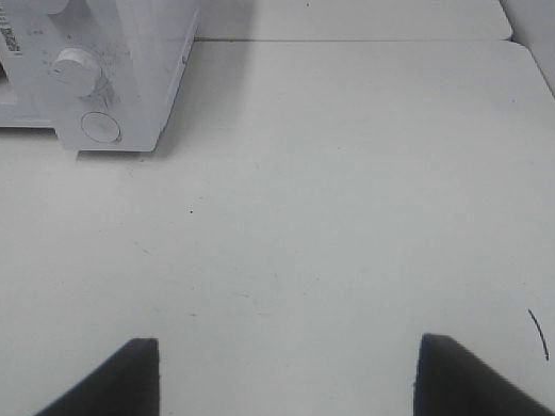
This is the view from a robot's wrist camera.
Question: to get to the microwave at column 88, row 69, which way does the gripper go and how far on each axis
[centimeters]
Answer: Go 15.4 cm left, 4.2 cm up and 36.1 cm forward.

